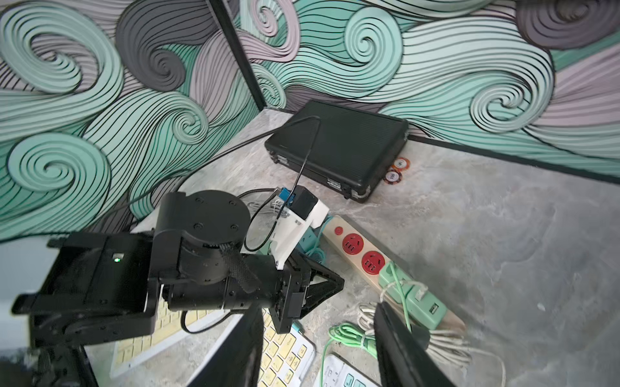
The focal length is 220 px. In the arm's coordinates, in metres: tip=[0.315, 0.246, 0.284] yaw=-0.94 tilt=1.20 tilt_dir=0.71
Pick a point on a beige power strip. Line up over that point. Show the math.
Beige power strip: at (356, 249)
Going straight down, the gripper lands at: (357, 373)
Error right in the picture ≈ 0.019 m
Error up in the picture ≈ 0.155 m
Picture right, in the arm's axes = (cos(yaw), sin(yaw)) = (cos(-0.94), sin(-0.94)) = (0.590, -0.808)
Picture up, in the arm's axes = (-sin(yaw), cos(yaw)) = (0.808, 0.590)
Move = error right · picture right + error up · picture up = 0.019 · (0.590, -0.808) + 0.155 · (0.808, 0.590) = (0.136, 0.076) m
Target = tip + move = (0.315, 0.246) + (0.136, 0.076) = (0.451, 0.322) m
Distance to move = √(0.136² + 0.076²) = 0.156 m
Lined up before moving (within 0.02 m)? 0.156 ≥ 0.02, so no
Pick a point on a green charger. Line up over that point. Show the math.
Green charger: at (427, 309)
Going straight down, the gripper lands at: (357, 373)
Error right in the picture ≈ 0.092 m
Error up in the picture ≈ 0.050 m
Picture right, in the arm's axes = (cos(yaw), sin(yaw)) = (cos(-0.94), sin(-0.94)) = (0.590, -0.808)
Picture up, in the arm's axes = (-sin(yaw), cos(yaw)) = (0.808, 0.590)
Move = error right · picture right + error up · picture up = 0.092 · (0.590, -0.808) + 0.050 · (0.808, 0.590) = (0.095, -0.045) m
Target = tip + move = (0.315, 0.246) + (0.095, -0.045) = (0.410, 0.201) m
Distance to move = √(0.095² + (-0.045)²) = 0.105 m
Lined up before moving (within 0.02 m)? 0.105 ≥ 0.02, so no
